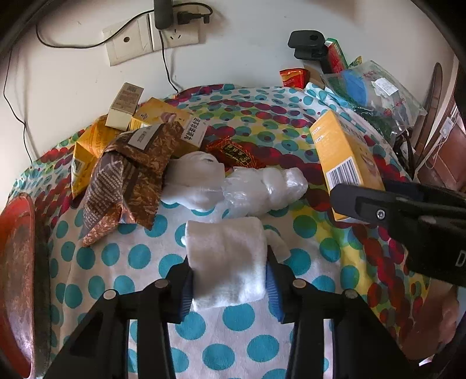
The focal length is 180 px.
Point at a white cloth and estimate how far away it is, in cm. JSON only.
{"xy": [193, 179], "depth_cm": 14.0}
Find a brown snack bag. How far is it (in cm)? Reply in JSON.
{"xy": [123, 191], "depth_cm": 9.7}
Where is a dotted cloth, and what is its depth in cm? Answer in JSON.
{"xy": [240, 341], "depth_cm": 10.5}
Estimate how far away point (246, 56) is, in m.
0.284
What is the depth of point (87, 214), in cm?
11.5
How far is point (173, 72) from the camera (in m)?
0.268
